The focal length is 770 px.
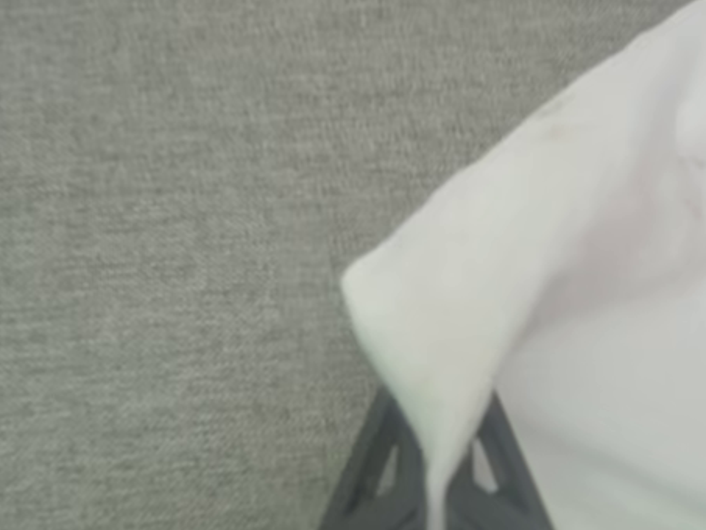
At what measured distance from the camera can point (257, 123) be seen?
153mm

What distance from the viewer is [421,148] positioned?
0.15m

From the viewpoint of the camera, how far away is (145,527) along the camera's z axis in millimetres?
131

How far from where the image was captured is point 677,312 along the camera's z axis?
12.8 centimetres

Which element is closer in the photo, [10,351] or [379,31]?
[10,351]

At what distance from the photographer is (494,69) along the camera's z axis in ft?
0.52

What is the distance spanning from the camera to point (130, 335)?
14.0 centimetres

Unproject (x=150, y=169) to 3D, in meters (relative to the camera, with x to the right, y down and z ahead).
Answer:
(-0.037, -0.017, 0.150)

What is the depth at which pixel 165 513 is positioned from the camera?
13.1 centimetres

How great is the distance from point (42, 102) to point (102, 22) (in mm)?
20

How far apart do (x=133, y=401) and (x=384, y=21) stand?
3.52 inches

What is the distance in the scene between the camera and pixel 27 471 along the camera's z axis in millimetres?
134

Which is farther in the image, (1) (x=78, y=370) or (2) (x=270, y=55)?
(2) (x=270, y=55)

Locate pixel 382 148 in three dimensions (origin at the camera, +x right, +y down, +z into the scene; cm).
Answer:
(0.6, -2.2, 15.1)

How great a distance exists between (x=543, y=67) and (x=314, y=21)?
0.05 meters

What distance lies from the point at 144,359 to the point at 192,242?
0.075 feet

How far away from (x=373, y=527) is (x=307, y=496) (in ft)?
0.20

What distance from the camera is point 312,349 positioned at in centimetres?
13.9

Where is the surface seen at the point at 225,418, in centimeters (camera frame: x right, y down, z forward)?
(-2.2, 2.7, 13.6)
